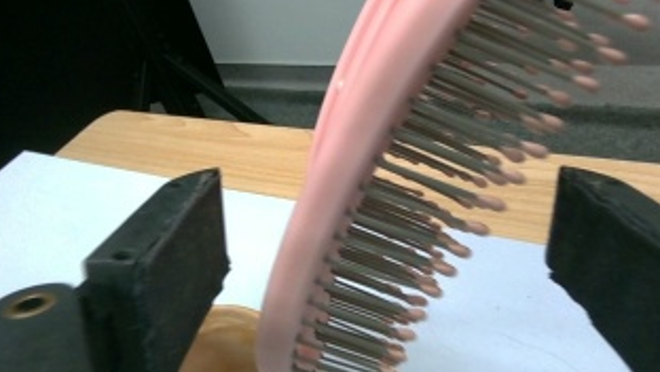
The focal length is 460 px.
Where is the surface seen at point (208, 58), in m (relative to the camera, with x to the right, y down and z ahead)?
(-0.365, -0.387, 1.386)

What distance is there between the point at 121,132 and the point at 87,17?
3.472 ft

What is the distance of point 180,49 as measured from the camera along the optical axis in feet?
4.56

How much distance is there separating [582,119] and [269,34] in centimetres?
98.8

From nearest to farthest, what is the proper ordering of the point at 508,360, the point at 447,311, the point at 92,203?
the point at 508,360, the point at 447,311, the point at 92,203

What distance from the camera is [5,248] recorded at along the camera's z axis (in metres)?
0.36

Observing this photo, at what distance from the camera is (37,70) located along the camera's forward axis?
49.94 inches

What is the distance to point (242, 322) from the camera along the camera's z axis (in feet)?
0.57

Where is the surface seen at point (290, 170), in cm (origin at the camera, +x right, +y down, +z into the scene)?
(-3.1, -1.3, 37.5)

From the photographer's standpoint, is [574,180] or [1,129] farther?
[1,129]

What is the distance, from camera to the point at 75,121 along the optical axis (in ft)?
4.65

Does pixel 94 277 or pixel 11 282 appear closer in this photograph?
pixel 94 277

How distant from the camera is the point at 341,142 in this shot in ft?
0.24

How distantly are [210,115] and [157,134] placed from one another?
1226 millimetres

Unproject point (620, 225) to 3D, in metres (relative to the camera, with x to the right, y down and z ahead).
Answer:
(0.049, 0.007, 0.075)

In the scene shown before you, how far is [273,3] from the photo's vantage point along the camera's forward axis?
55.72 inches

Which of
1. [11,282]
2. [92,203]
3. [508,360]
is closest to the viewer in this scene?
[508,360]

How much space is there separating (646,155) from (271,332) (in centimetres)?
127.3

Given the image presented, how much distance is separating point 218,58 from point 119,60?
0.36m

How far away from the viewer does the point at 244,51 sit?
1614mm

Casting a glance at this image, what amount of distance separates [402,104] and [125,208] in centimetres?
33.7

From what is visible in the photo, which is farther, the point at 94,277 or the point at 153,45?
the point at 153,45

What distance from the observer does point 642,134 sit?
1.13 metres
